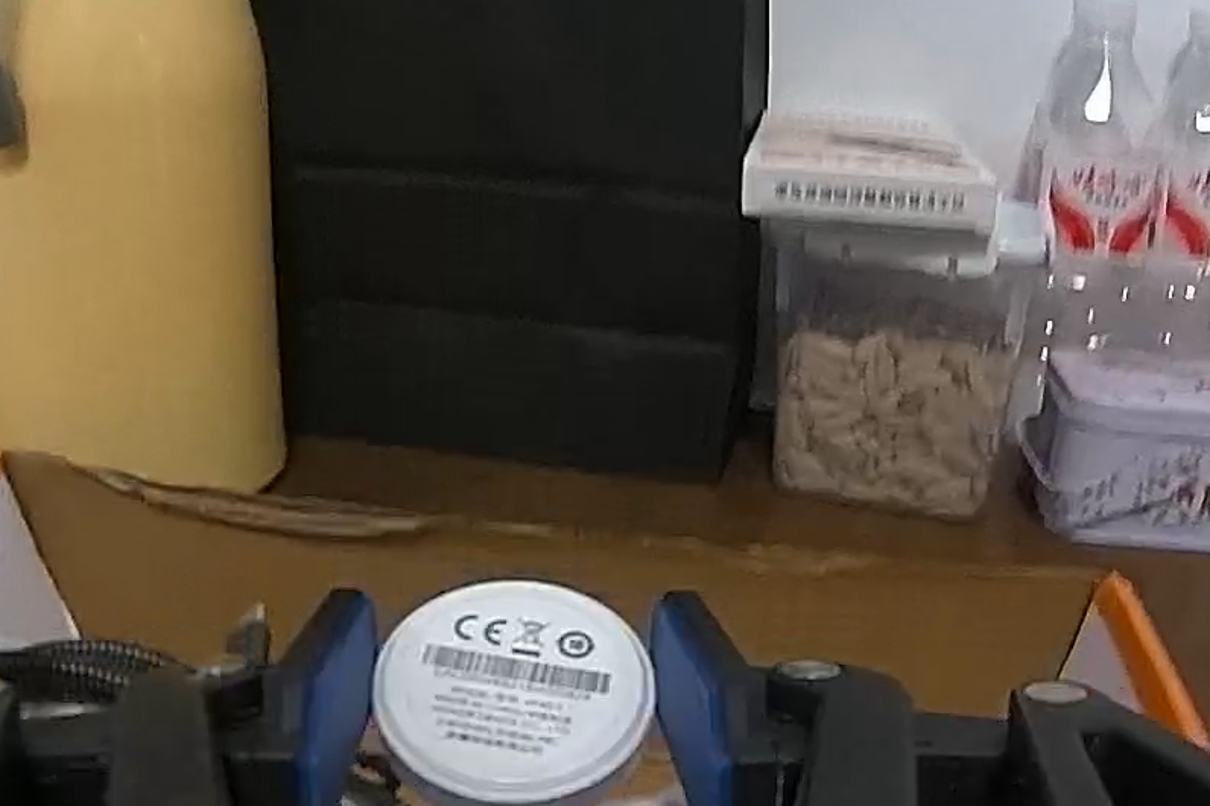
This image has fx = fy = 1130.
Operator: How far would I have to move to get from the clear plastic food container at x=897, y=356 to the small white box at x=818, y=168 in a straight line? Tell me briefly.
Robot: Roughly 9.0 cm in a straight line.
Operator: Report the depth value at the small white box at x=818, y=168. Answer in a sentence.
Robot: It's 40.4 cm away.
